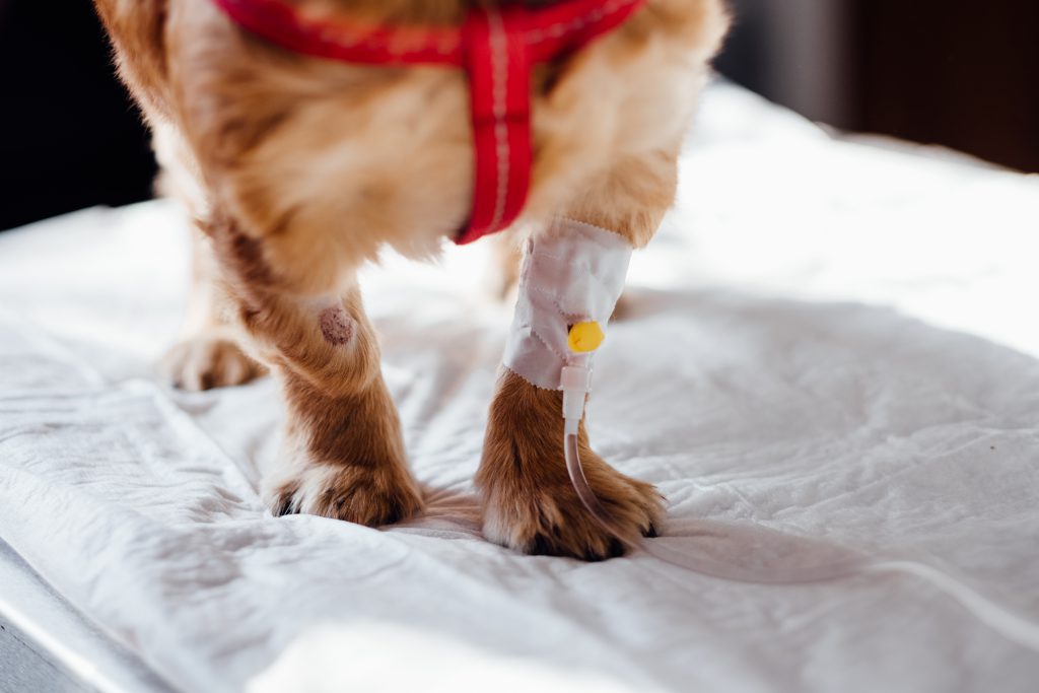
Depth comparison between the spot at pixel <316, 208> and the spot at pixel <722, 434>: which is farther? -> the spot at pixel <722, 434>
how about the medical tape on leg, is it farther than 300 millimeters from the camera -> yes
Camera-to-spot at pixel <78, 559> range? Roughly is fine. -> 415 millimeters
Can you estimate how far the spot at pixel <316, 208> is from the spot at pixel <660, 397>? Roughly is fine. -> 199 millimeters
